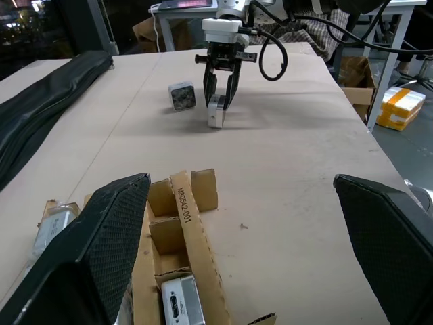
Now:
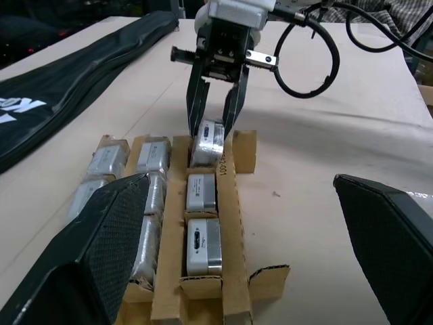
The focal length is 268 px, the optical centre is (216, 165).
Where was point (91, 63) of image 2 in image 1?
[21, 117]
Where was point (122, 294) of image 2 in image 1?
on the gripper
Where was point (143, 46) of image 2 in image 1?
[77, 90]
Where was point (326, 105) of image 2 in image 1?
[272, 125]
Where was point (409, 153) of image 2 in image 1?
[354, 160]
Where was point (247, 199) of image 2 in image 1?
[216, 239]
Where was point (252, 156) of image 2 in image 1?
[213, 193]
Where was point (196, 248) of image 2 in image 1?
[175, 316]
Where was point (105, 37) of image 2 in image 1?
[33, 85]
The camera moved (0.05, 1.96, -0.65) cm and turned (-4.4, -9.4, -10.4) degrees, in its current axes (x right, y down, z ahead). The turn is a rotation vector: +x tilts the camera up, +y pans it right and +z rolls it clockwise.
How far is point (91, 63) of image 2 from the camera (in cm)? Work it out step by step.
Match in image 1: (21, 117)
Lens distortion: small
Corrected for the turn = (21, 117) rotated by (4.4, 9.4, 10.4) degrees = (91, 73)
Parallax in y = 73 - 63 = 10 px
Pixels from centre = 73 - 165 = -92 px
Depth = (focal length × move down - pixels from centre × move ahead) / parallax = (268 × 1.96 - (-92) × (-0.65)) / 10 = (525.28 - 59.8) / 10 = 465.48 / 10 = 46.5 cm
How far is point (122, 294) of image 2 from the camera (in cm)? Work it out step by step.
Match in image 1: it moves with the camera, so can't triangulate
Estimated depth ≈ 7.4 cm
